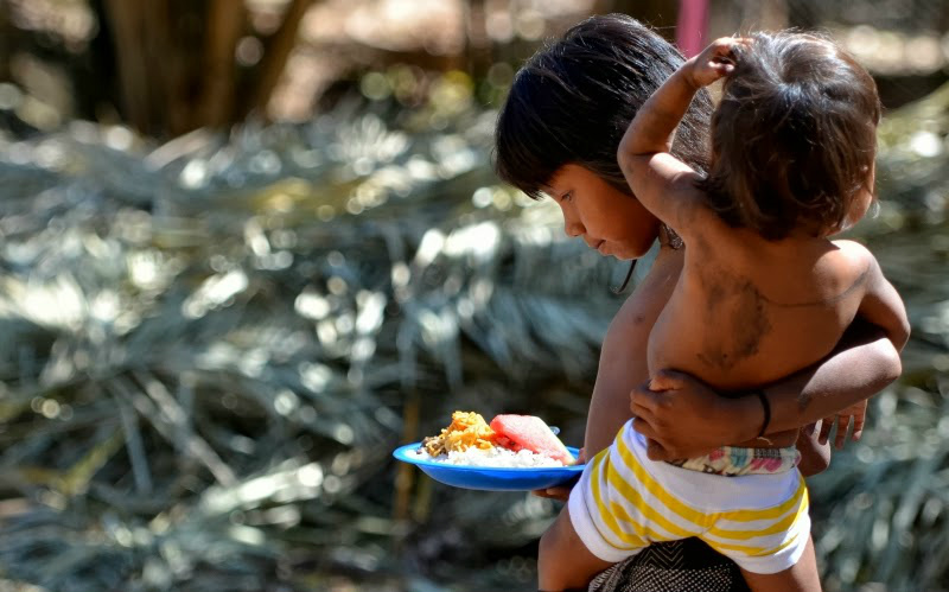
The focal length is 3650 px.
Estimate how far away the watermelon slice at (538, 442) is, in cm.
342.7
